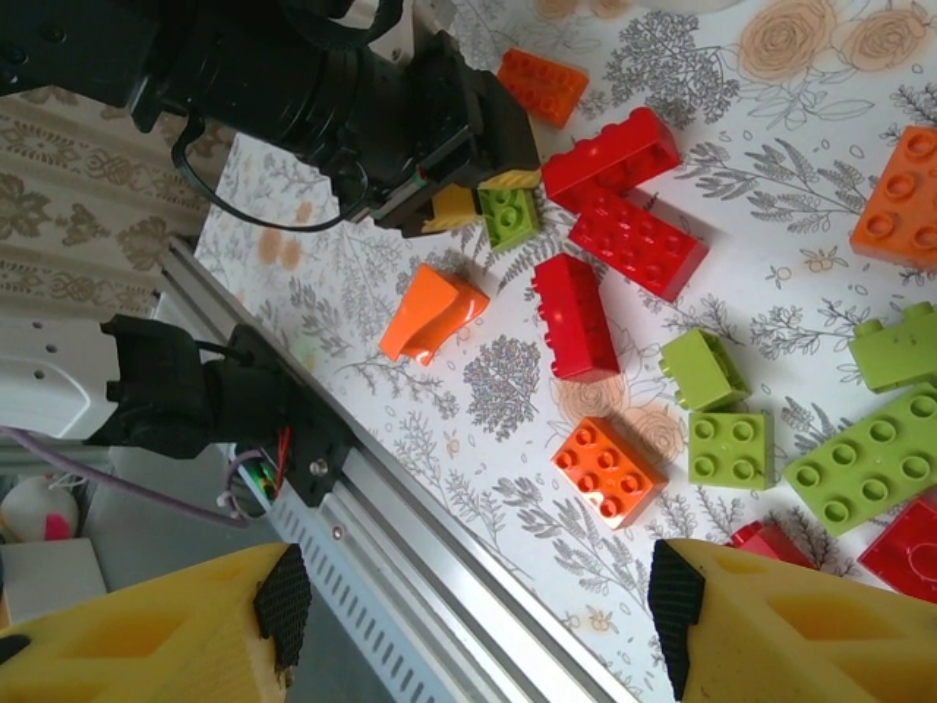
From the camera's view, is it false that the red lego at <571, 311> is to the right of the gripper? no
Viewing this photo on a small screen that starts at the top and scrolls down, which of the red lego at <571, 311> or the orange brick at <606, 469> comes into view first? the red lego
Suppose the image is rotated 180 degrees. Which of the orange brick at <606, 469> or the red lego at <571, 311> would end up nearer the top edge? the orange brick
